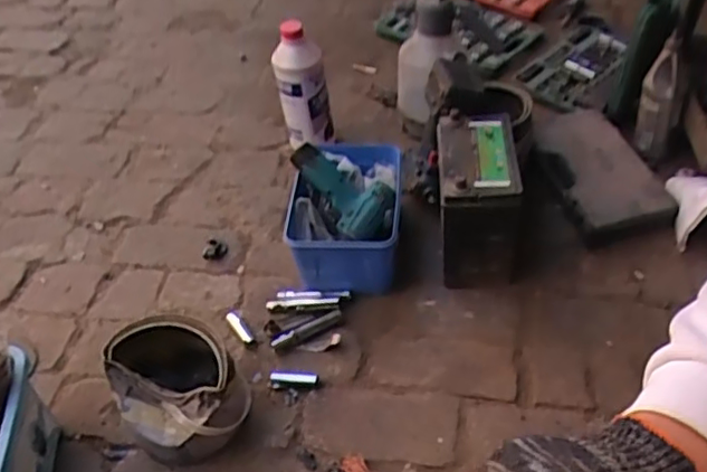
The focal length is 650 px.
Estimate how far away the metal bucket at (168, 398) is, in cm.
85.5
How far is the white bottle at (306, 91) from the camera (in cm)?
108.8
